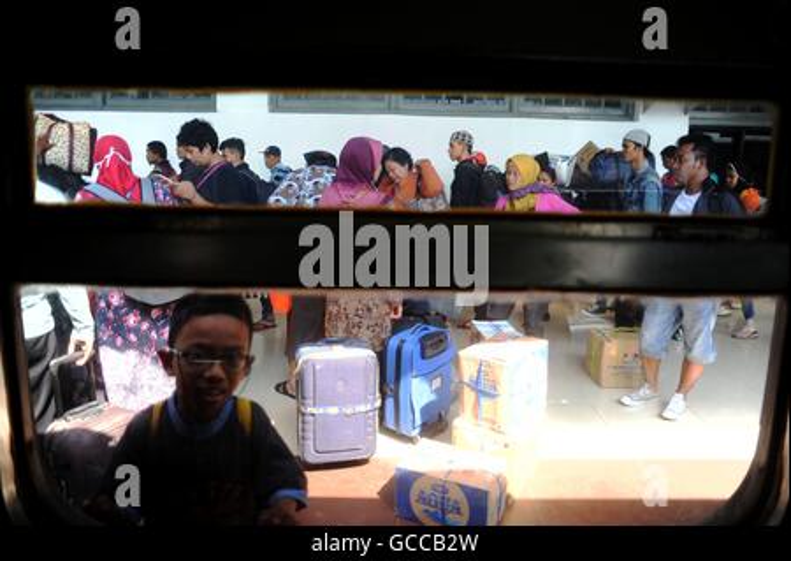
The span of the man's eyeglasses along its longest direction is 0.14 metres.
